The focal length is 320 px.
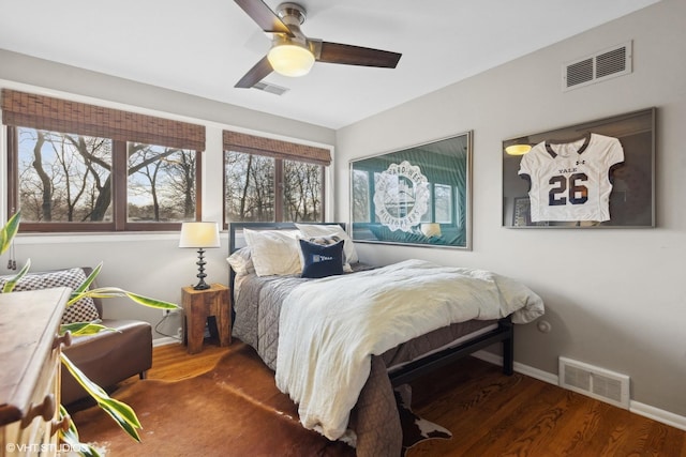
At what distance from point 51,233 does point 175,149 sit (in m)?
1.22

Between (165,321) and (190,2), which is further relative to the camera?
(165,321)

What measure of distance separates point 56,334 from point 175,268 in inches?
102

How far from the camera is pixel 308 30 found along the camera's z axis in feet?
7.21

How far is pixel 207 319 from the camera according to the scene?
311 cm

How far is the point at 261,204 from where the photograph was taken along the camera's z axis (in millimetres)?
3791

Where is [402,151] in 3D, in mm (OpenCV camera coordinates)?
(630, -817, 3420)

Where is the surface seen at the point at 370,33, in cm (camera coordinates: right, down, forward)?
(19, -136, 225)

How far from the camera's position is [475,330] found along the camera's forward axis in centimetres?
207

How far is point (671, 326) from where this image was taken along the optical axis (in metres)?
1.87

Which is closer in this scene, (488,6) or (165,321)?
(488,6)

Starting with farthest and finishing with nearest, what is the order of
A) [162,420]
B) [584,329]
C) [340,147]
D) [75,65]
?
[340,147], [75,65], [584,329], [162,420]

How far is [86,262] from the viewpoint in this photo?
2668mm

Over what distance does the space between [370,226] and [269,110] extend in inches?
69.7

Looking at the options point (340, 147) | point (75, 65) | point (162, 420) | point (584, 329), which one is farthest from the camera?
point (340, 147)

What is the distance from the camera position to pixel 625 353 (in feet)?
6.66

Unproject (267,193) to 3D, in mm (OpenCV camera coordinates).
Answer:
(-900, -421, 3848)

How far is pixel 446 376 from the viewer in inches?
95.9

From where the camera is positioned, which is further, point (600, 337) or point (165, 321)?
point (165, 321)

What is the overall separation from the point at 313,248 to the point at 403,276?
1.01 metres

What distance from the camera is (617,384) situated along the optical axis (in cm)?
204

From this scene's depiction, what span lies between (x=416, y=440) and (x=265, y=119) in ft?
11.1

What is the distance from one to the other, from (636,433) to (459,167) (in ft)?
6.89
